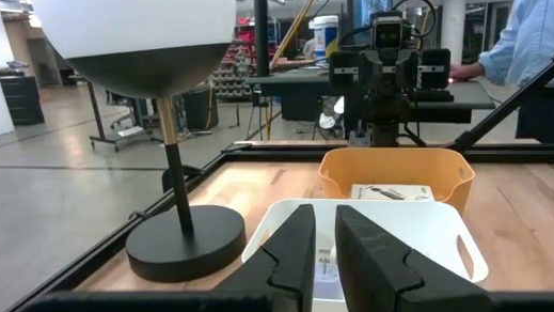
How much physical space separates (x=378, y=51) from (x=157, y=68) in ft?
1.138

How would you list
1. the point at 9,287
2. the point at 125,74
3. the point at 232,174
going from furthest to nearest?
the point at 9,287, the point at 232,174, the point at 125,74

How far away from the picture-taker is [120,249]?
51.1cm

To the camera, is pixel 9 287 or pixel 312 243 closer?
pixel 312 243

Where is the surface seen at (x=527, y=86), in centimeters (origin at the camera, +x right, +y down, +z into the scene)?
(50.7, -14.2, 66.9)

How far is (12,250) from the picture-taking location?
2167 mm

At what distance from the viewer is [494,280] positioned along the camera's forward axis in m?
0.375

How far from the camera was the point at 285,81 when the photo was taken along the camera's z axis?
1292 mm

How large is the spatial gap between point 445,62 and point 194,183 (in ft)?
1.729

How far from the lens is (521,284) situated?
364mm

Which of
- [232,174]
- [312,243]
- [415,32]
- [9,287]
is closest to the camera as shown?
[312,243]

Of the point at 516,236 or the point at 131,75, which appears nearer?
the point at 131,75

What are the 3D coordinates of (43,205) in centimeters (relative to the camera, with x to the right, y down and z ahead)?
(-180.3, 38.4, 273.5)

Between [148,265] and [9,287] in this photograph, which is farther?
[9,287]

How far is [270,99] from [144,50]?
109.4 cm

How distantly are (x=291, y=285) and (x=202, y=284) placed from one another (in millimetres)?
398

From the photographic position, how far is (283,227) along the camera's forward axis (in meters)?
0.087

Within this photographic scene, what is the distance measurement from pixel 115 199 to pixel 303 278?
298.6cm

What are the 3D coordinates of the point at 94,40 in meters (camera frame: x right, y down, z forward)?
(-0.179, -0.114, 0.347)

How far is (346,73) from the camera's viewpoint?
612mm

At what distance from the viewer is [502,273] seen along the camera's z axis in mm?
385

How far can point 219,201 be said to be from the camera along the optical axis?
0.660 meters

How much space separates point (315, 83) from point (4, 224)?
2494 millimetres
